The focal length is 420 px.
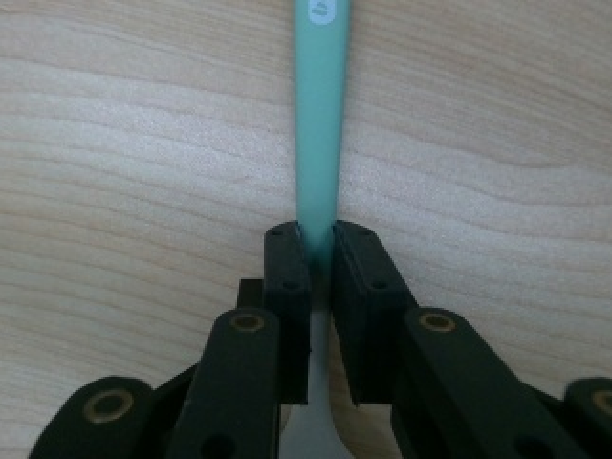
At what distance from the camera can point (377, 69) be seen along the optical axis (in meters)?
0.118

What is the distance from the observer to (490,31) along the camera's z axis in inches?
4.66

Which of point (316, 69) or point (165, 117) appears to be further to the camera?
point (165, 117)

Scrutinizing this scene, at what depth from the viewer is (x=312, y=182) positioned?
0.315 feet

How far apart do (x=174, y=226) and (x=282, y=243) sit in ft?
0.142

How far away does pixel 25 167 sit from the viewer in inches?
4.66

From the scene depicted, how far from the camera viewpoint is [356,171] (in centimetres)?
11.8

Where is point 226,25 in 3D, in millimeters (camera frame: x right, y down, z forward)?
(-23, -59, 119)

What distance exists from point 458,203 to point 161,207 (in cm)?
8.4

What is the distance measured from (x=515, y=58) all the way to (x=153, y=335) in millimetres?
129

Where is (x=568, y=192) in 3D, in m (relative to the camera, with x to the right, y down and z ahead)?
(0.072, -0.010, 0.118)

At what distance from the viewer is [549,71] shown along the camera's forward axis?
0.388 ft

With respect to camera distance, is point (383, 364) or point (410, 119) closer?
point (383, 364)

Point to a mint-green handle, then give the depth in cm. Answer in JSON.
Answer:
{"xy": [322, 115], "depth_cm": 9.1}

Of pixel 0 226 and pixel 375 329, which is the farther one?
pixel 0 226

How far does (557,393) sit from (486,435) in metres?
0.087

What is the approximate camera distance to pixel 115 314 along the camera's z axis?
0.118m

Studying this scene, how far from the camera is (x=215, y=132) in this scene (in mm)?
118
